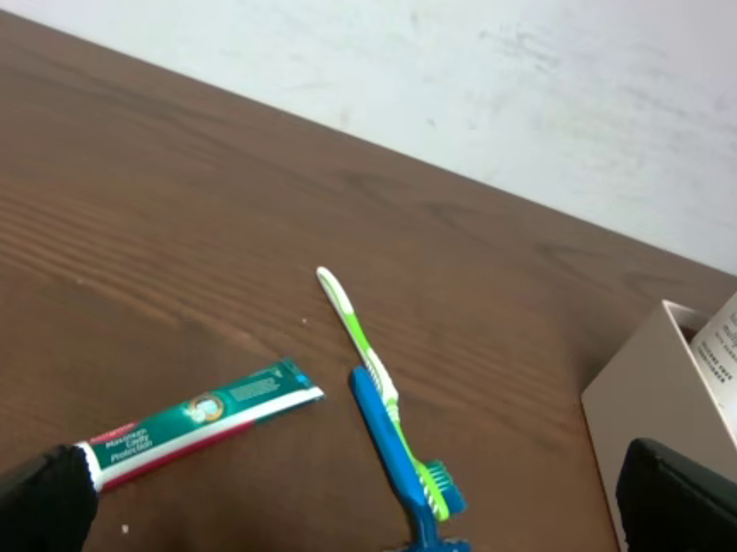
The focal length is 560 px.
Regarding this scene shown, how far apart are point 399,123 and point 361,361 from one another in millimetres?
329

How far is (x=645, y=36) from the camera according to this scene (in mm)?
517

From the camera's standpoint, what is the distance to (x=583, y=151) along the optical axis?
0.584 metres

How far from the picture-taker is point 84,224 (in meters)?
0.353

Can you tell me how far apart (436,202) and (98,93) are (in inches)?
13.00

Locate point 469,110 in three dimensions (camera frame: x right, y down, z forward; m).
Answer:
(0.102, -0.170, 0.573)

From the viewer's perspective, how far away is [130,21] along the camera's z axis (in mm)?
559

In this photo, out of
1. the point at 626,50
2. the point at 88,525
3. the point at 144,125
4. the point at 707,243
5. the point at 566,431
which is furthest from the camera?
the point at 707,243

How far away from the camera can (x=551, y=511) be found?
0.993 ft

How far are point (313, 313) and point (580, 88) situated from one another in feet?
1.213

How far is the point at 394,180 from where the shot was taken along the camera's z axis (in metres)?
0.550

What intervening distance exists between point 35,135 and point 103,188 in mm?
81

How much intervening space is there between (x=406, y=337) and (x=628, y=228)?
378 mm

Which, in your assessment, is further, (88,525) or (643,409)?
(643,409)

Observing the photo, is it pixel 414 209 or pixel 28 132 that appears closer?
pixel 28 132

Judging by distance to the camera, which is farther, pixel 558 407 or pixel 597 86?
pixel 597 86

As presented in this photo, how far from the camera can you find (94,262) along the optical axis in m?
0.330

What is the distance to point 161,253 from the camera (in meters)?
0.356

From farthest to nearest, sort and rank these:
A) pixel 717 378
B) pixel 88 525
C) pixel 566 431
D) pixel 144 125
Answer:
pixel 144 125
pixel 566 431
pixel 717 378
pixel 88 525

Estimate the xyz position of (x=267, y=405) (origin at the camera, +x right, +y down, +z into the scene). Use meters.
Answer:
(-0.051, 0.065, 0.278)

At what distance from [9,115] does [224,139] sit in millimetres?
171

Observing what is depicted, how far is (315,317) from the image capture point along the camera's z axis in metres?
0.360

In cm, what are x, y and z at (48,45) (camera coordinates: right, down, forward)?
(-31.9, -23.0, 53.5)
